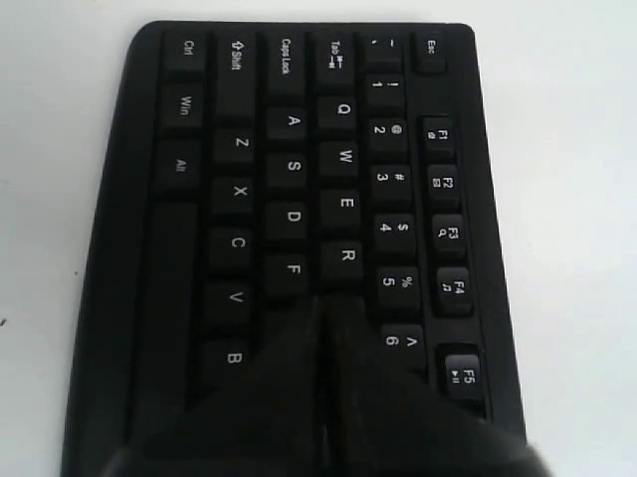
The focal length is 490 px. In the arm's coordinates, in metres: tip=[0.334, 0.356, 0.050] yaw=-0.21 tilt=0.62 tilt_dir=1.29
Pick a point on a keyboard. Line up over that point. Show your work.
Keyboard: pixel (293, 161)
Spot straight below the gripper: (314, 353)
Offset right in the picture ≈ -0.008 m
Offset up in the picture ≈ 0.067 m
Picture right, in the arm's axes = (cos(yaw), sin(yaw)) = (cos(-0.21), sin(-0.21)) = (0.978, -0.208)
Picture up, in the arm's axes = (-sin(yaw), cos(yaw)) = (0.208, 0.978)
Move = offset right × picture right + offset up × picture up = -0.008 × (0.978, -0.208) + 0.067 × (0.208, 0.978) = (0.006, 0.067) m
New position = tip + move = (0.334, 0.356) + (0.006, 0.067) = (0.340, 0.423) m
Length of the move = √(0.006² + 0.067²) = 0.067 m
Already lined up (within 0.02 m)? 0.067 ≥ 0.02, so no
